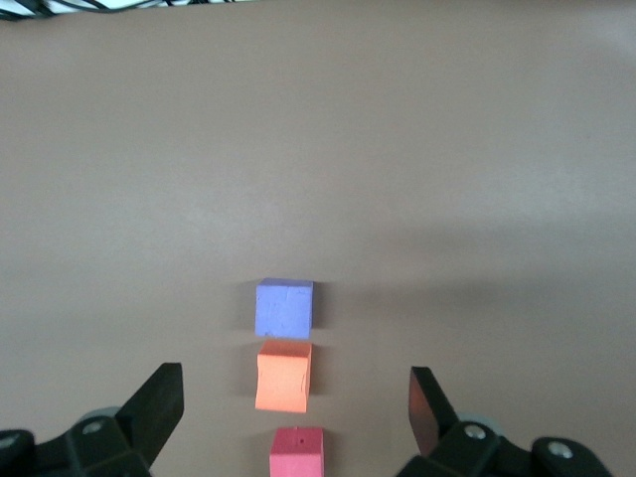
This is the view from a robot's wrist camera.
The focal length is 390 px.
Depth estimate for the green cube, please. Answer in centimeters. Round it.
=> This image doesn't seem to have a green cube in it.
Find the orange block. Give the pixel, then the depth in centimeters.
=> (284,376), 44 centimetres
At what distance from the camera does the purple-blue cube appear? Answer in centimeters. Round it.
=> Looks like 43 centimetres.
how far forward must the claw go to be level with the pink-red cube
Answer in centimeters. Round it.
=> 27 centimetres or so.
